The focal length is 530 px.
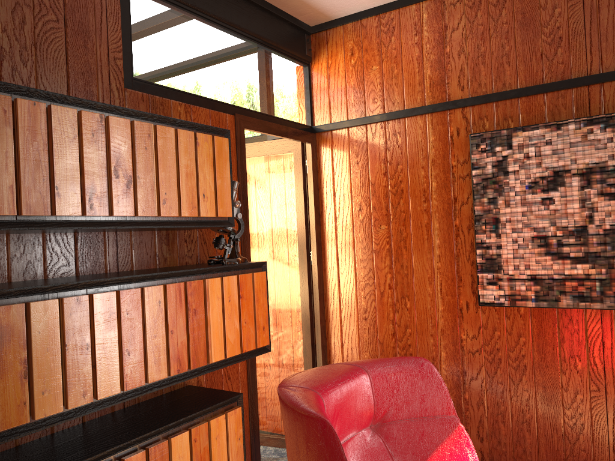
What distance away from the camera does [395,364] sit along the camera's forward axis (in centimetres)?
143

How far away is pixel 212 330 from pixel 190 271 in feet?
0.78

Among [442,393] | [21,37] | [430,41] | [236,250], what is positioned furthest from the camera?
[430,41]

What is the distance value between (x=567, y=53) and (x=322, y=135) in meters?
1.37

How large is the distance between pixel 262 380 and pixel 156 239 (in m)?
1.53

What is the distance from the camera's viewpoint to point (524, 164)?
8.38 ft

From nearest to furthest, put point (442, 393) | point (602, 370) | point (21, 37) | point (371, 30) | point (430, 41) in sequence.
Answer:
1. point (442, 393)
2. point (21, 37)
3. point (602, 370)
4. point (430, 41)
5. point (371, 30)

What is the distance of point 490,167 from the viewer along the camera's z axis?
2626 mm

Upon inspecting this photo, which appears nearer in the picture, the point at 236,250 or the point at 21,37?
the point at 21,37

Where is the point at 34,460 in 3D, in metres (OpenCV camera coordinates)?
(-0.79, 0.67, 1.55)

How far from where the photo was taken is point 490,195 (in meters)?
2.62

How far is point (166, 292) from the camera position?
1801 millimetres

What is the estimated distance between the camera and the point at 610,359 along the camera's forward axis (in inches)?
95.2

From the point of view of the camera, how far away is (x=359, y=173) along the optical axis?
3095mm

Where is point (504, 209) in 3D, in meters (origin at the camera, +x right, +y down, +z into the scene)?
(0.96, -0.10, 2.59)

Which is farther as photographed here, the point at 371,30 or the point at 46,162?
the point at 371,30

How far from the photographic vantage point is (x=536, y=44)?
2.57 m

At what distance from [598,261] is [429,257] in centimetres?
81

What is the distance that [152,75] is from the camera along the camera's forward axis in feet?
7.33

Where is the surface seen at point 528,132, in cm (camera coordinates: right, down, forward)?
(105, -47, 253)

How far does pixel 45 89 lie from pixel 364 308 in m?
2.00

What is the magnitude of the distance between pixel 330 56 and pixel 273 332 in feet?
5.65
